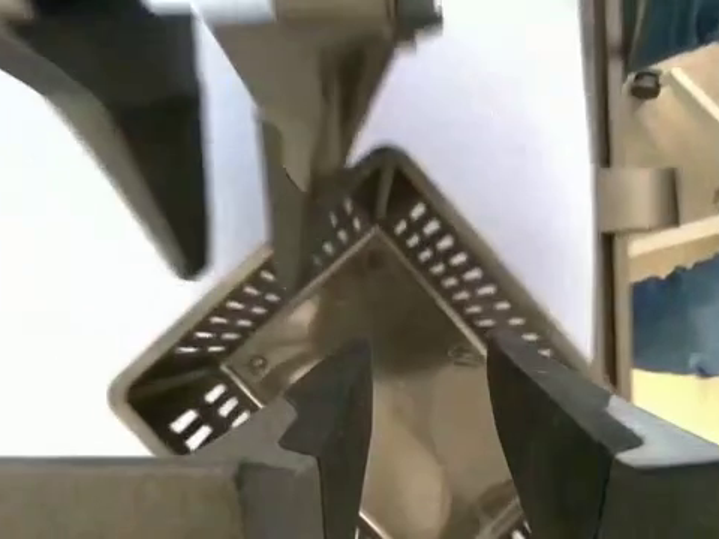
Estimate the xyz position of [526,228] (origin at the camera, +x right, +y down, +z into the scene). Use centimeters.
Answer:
(6.6, -1.6, 18.8)

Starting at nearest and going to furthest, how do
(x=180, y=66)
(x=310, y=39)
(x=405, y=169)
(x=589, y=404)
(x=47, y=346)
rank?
(x=589, y=404), (x=310, y=39), (x=180, y=66), (x=405, y=169), (x=47, y=346)

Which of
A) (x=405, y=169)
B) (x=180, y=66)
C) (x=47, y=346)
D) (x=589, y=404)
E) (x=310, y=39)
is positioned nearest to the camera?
(x=589, y=404)

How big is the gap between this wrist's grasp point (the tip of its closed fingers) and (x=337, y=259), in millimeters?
82

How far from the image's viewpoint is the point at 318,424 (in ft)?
0.22

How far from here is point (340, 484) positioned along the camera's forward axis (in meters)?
0.07

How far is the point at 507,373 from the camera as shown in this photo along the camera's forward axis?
88 millimetres

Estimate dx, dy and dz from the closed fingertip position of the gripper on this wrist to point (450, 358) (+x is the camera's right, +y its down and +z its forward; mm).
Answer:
(19, 15, 78)

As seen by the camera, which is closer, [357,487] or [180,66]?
[357,487]

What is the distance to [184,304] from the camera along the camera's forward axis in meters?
0.19

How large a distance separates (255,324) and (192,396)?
31mm

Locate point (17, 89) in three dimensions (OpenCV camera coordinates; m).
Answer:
(-0.126, -0.066, 0.184)

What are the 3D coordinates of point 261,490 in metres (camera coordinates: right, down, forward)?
(-0.008, 0.019, 0.041)

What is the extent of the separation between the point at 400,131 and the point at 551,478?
14.4cm

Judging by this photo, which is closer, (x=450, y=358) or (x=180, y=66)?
(x=180, y=66)

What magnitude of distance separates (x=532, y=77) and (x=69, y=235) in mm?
187

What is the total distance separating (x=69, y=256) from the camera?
185 millimetres

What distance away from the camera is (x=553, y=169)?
0.616 ft

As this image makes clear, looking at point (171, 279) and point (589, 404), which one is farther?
point (171, 279)

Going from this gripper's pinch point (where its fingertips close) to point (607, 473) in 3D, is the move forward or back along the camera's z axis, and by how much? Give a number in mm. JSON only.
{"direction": "back", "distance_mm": 53}

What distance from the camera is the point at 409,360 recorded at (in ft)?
0.61

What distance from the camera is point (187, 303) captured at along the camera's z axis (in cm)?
18.5

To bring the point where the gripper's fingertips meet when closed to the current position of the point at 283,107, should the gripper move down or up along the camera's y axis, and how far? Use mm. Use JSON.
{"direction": "up", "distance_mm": 53}

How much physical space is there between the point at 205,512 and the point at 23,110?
0.20 metres

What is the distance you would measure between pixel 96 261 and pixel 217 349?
0.06 meters

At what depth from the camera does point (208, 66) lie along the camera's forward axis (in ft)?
0.61

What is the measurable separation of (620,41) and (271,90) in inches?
6.45
